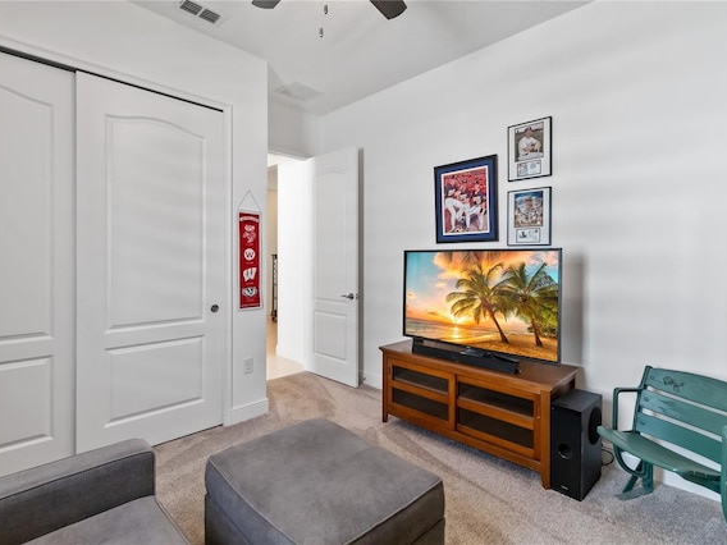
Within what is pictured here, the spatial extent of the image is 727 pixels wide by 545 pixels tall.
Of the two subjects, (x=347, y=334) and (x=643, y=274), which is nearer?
(x=643, y=274)

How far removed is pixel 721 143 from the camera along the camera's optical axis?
186 centimetres

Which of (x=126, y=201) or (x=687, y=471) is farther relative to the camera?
(x=126, y=201)

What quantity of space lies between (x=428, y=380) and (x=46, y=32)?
10.2 ft

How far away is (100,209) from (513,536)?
2.82 m

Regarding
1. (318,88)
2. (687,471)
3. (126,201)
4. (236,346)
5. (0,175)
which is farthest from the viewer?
(318,88)

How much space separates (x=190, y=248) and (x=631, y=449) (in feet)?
9.25

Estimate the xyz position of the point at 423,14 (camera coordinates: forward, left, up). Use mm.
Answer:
(2441, -391, 1678)

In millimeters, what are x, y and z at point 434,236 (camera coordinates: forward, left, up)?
(3160, -604, 307)

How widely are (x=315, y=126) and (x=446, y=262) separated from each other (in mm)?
2425

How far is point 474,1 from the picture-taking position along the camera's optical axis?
230 cm

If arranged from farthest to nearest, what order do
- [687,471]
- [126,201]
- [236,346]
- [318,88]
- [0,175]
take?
[318,88]
[236,346]
[126,201]
[0,175]
[687,471]

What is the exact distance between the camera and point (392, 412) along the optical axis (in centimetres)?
278

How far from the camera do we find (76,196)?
89.0 inches

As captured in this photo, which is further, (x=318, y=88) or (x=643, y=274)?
(x=318, y=88)

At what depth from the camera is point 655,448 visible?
1.74 metres

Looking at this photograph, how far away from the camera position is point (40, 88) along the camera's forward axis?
85.2 inches

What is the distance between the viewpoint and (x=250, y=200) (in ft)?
9.73

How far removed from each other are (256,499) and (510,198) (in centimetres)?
237

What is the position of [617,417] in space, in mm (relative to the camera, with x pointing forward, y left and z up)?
(2077, -1436, -820)

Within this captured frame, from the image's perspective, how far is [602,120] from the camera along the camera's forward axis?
88.2 inches

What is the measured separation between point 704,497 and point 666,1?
2653 millimetres

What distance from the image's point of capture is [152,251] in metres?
2.54
